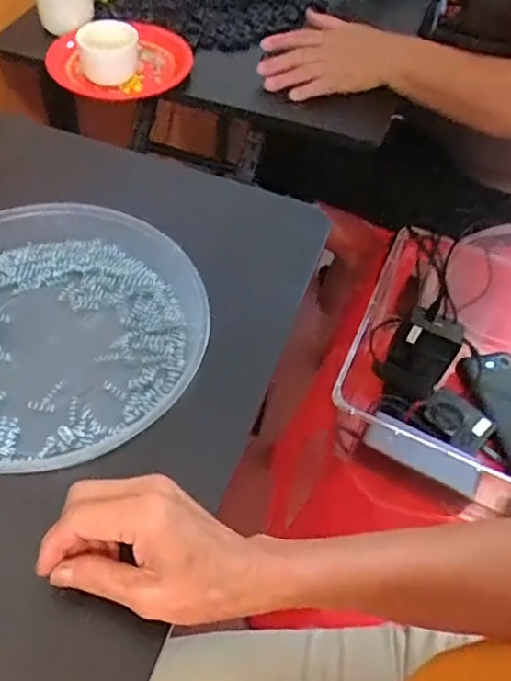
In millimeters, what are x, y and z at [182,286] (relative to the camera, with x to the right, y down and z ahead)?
(-58, -43, 475)

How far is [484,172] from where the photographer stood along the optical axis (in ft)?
2.914

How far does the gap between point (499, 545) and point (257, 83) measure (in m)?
0.537

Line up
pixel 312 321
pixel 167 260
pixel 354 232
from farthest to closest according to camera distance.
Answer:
pixel 312 321 > pixel 354 232 > pixel 167 260

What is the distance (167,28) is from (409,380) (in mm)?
537

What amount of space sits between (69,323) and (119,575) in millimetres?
208

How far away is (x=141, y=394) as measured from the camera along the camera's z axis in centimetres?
43.0

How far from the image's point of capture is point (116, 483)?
1.116ft

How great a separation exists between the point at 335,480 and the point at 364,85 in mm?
592

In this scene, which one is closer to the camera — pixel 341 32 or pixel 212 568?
pixel 212 568

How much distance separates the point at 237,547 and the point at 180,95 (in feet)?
1.724

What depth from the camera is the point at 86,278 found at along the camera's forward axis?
0.488 metres

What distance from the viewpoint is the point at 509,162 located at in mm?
861

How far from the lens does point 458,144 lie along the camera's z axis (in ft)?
2.707

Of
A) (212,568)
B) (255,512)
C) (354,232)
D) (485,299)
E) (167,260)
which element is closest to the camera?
(212,568)

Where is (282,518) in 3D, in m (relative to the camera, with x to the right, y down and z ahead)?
(0.041, 0.279, 0.987)

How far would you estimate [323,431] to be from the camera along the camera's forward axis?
99.9 cm

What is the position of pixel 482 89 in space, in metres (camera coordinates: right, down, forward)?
(0.256, -0.285, 0.692)

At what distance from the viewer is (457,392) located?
801 millimetres

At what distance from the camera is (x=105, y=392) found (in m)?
0.431

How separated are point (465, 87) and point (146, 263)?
0.438 meters

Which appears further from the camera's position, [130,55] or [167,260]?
[130,55]

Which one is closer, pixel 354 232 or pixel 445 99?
pixel 445 99
